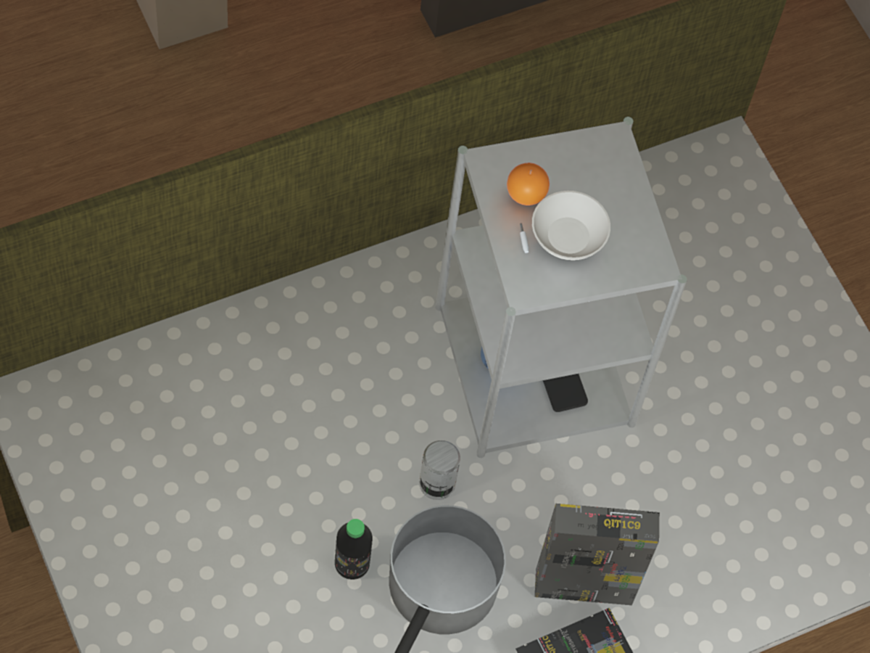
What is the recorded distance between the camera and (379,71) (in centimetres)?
515.6

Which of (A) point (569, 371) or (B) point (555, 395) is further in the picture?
(B) point (555, 395)

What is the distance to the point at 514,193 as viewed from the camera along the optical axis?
3.507 m

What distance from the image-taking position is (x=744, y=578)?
3862 millimetres

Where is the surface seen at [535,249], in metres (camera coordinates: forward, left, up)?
(3.508, -0.164, 0.126)

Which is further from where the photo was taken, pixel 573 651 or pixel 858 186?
pixel 858 186

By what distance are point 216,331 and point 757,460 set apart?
3.386 feet

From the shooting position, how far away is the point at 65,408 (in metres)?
3.926

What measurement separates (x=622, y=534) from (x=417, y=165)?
2.669 feet

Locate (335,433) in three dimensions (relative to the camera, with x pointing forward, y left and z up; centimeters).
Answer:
(394.0, 18.2, -19.6)

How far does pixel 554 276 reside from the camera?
3.486 metres

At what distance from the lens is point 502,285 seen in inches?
137.07

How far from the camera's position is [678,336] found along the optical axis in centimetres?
408.2

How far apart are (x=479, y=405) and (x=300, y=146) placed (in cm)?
61.4

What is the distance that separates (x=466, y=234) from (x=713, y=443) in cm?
61.6

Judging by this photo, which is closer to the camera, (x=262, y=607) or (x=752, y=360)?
(x=262, y=607)

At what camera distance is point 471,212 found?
4.178m

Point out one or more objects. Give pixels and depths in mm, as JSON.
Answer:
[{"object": "can", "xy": [439, 469], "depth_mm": 3787}, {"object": "plug", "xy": [524, 239], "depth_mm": 3504}]
